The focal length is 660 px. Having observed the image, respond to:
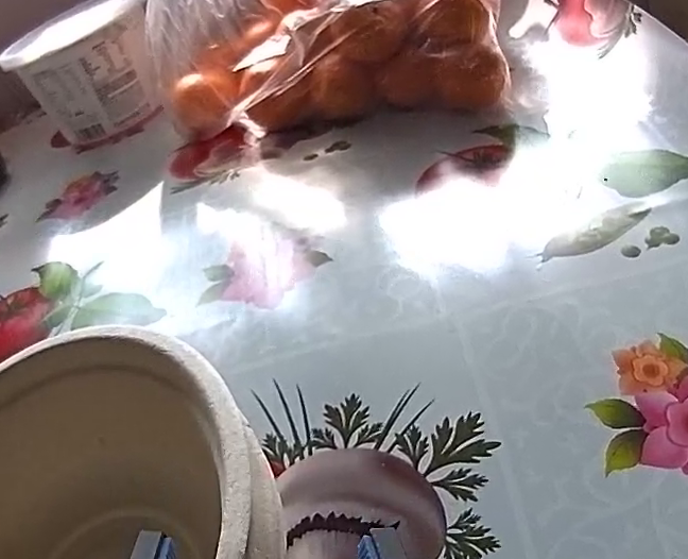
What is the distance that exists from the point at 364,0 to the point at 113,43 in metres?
0.186

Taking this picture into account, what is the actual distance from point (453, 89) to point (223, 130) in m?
0.149

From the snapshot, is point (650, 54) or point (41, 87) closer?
point (650, 54)

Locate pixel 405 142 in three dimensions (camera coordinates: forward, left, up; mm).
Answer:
(330, -32, 70)

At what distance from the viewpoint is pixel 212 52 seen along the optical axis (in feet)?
1.235

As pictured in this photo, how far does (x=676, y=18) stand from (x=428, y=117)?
405mm

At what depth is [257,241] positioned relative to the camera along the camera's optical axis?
0.296m

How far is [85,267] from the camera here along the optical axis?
324 millimetres

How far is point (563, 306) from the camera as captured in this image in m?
0.221

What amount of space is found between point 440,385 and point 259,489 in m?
0.098

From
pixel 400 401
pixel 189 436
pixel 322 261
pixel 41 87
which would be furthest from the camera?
pixel 41 87

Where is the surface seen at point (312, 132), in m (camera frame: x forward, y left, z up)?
(0.366, 0.016, 0.084)

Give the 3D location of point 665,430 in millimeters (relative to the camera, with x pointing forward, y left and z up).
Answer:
(175, -97, -41)

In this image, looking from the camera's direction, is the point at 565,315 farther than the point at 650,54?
No

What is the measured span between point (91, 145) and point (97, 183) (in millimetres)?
74

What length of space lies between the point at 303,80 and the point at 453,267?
0.156 m

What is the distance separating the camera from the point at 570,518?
163mm

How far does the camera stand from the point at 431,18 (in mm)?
321

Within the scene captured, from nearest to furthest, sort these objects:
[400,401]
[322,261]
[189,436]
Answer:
1. [189,436]
2. [400,401]
3. [322,261]

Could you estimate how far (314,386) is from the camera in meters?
0.222

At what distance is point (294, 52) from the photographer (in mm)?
339

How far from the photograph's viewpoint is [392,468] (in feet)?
0.623

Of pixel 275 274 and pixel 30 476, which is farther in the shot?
pixel 275 274
